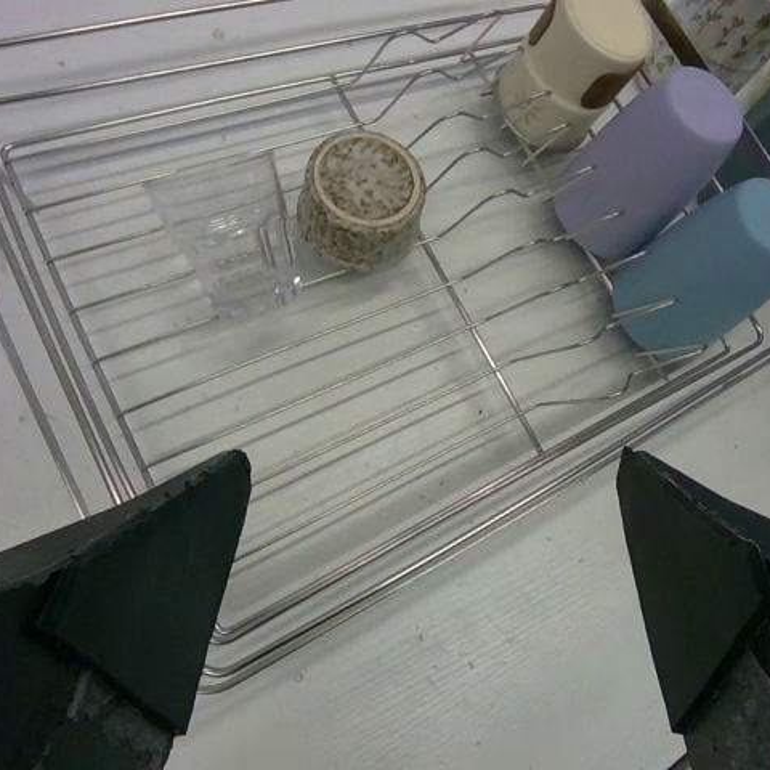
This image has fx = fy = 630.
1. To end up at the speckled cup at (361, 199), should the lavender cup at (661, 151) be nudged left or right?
left
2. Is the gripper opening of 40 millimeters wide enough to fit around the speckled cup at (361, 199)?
no
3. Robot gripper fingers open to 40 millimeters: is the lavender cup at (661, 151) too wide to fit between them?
yes
